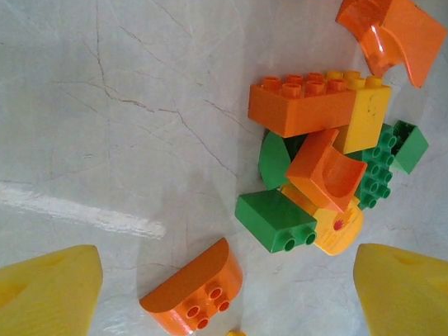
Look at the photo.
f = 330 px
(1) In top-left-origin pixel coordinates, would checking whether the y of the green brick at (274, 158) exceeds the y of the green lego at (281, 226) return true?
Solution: No
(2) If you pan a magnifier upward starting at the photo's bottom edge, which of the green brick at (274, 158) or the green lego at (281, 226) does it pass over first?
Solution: The green lego
